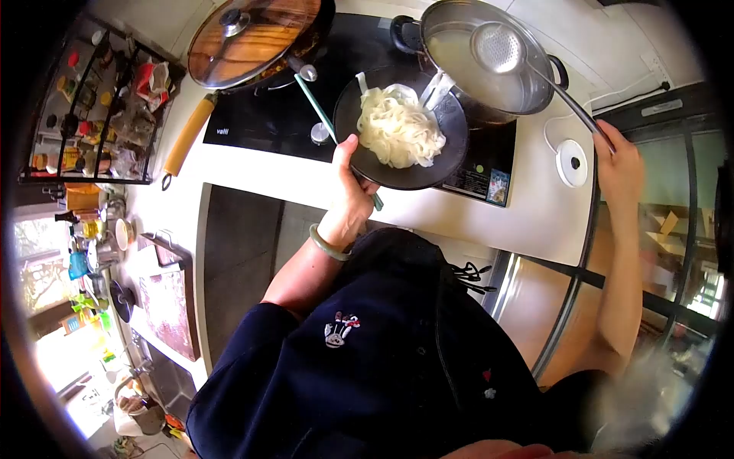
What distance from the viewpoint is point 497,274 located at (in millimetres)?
1280

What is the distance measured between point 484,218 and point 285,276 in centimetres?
44.3

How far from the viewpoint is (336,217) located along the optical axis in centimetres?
30.1

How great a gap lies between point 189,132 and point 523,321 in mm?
1777

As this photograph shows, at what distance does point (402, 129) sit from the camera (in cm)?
31.6

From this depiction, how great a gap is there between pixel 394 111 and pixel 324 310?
280 millimetres

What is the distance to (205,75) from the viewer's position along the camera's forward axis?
0.298m

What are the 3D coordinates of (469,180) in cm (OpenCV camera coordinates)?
(21.6, -9.1, 49.7)

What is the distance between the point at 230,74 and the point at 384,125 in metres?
0.306

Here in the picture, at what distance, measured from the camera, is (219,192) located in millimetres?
603

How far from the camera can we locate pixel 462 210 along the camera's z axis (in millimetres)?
509

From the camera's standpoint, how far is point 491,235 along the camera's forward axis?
515 millimetres

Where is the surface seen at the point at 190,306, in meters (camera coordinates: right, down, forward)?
(-0.554, 0.257, 0.515)

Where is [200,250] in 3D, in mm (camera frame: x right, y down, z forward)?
(-507, 85, 548)

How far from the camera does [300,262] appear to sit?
31.5 centimetres

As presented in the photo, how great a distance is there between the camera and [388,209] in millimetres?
529
